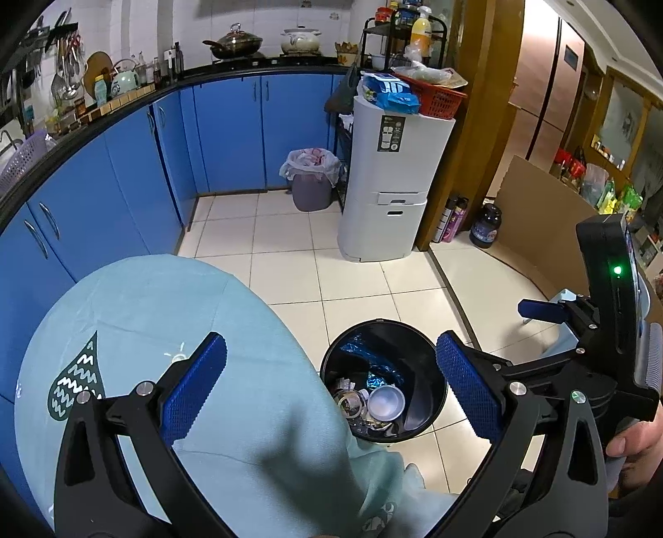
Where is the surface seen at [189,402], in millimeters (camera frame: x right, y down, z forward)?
(-50, 49, 71)

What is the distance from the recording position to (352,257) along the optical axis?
1193 mm

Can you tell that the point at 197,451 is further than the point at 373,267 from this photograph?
No

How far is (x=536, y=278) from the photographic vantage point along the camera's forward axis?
3.715 feet

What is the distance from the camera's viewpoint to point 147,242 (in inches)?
32.70

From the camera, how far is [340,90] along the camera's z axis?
1.078 metres

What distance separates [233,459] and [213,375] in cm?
15.9

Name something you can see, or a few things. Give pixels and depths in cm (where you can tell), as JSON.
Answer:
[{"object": "light blue tablecloth", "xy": [137, 315], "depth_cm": 26.3}, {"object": "black trash bin", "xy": [431, 410]}]

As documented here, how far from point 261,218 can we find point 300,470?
132.8 centimetres

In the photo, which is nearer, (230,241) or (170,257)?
(170,257)

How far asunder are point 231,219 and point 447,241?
47.11 inches

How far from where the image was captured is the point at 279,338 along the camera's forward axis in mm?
266

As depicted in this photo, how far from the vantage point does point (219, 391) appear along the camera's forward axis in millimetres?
217

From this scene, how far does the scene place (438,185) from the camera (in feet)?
3.275

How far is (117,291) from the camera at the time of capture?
0.283m

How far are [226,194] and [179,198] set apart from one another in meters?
0.414

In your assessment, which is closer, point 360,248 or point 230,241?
point 360,248

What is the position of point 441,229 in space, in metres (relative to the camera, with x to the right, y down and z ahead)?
(0.553, -0.184, 1.193)
